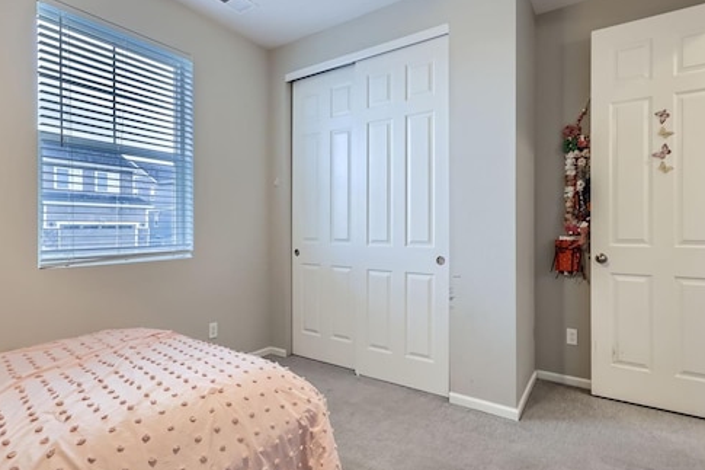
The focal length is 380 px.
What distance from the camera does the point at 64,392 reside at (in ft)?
4.37

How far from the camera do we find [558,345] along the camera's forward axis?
266cm

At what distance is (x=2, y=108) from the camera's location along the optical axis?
1931 mm

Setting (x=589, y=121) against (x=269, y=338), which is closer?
(x=589, y=121)

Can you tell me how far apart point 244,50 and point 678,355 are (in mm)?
3759

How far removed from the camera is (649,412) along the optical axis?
219 centimetres

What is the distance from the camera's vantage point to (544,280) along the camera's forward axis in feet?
8.87

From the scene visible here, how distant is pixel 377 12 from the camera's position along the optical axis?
8.86 ft

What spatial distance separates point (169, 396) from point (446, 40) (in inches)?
97.0

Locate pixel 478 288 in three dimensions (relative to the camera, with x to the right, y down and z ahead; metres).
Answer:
(0.79, 0.33, 2.28)

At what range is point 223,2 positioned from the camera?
2659mm

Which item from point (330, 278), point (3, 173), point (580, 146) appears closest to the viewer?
point (3, 173)

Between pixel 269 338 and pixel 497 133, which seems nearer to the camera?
pixel 497 133

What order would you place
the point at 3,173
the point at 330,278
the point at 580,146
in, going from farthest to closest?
the point at 330,278 > the point at 580,146 > the point at 3,173

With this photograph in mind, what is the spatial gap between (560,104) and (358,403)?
2.50 m

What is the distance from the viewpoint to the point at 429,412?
7.43ft

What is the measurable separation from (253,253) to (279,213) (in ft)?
1.38

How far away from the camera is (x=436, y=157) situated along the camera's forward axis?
8.17 feet

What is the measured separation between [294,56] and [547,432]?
3251 millimetres

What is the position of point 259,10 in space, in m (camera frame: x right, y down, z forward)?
(-0.67, -1.63, 2.76)

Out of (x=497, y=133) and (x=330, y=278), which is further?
(x=330, y=278)

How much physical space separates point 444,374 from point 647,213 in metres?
1.63

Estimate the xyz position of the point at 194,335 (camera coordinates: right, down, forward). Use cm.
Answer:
(-115, 73, 281)
